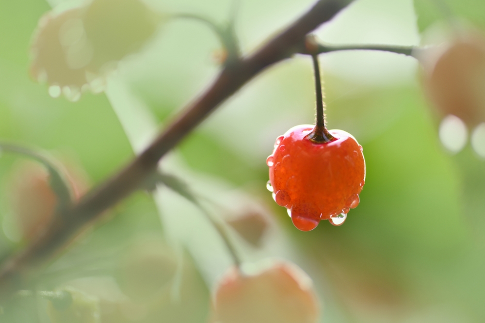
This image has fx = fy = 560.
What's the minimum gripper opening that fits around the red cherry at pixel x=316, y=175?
The width of the red cherry at pixel x=316, y=175 is 0.4 inches.

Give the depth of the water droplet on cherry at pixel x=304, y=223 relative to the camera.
The camera is separated from the water droplet on cherry at pixel x=304, y=223 by 2.4 inches.

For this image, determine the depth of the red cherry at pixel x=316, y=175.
The distance between the lens and the red cherry at pixel x=316, y=175 is 2.4 inches.

